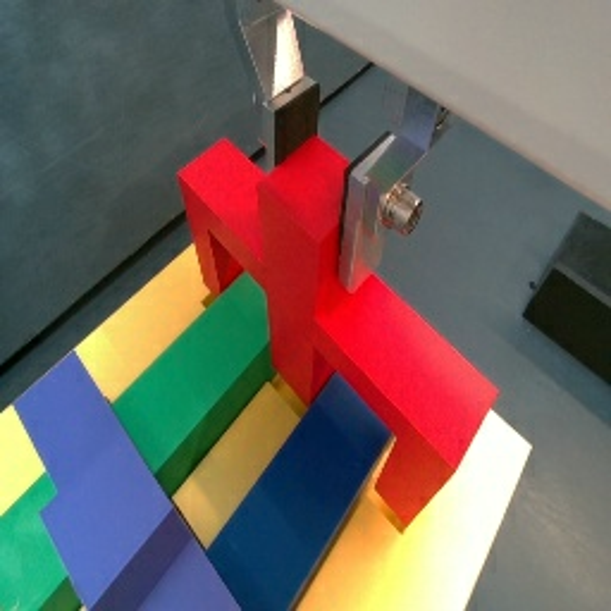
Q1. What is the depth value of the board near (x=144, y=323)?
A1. about 23.9cm

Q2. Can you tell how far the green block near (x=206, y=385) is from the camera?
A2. about 19.1cm

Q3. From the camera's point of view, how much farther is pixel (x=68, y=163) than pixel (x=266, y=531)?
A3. about 13.7cm

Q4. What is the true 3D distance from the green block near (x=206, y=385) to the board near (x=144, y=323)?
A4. about 7.4cm

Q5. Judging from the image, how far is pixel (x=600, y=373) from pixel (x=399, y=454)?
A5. about 24.7cm

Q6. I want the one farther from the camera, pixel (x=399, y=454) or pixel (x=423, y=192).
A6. pixel (x=423, y=192)

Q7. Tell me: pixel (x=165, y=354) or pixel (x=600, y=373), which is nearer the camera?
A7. pixel (x=165, y=354)

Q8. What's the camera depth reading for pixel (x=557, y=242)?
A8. about 35.9cm

